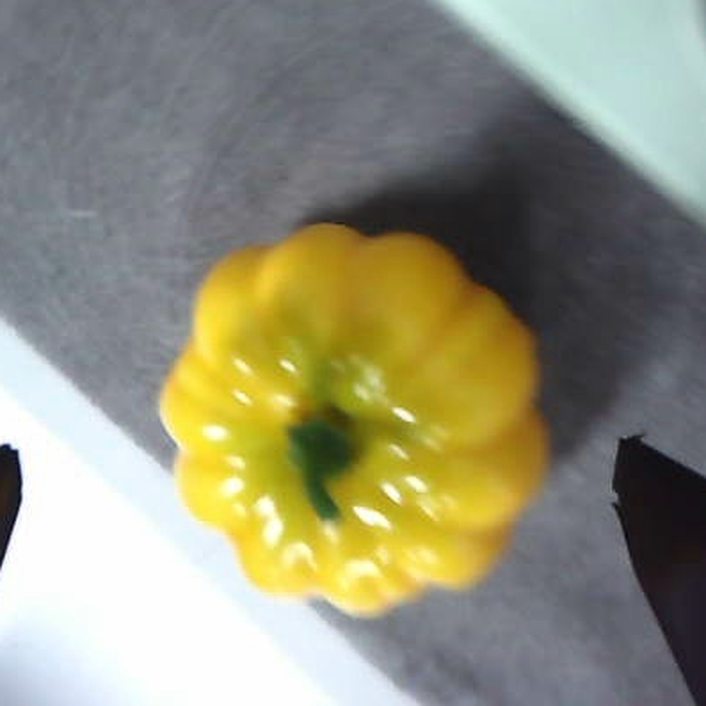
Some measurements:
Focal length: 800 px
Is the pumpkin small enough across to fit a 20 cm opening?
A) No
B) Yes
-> B
